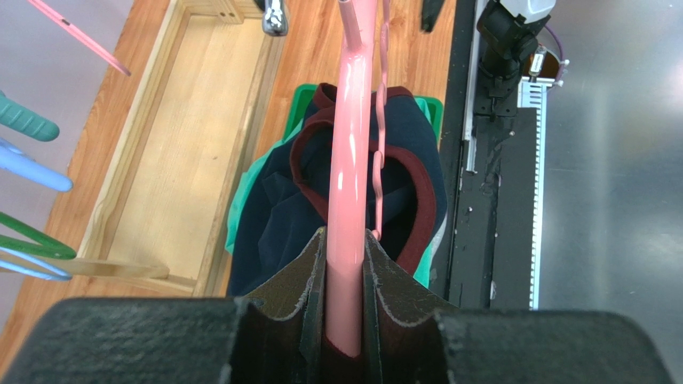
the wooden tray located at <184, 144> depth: 652 millimeters
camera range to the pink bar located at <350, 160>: 110 millimeters
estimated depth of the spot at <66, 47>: 645 millimeters
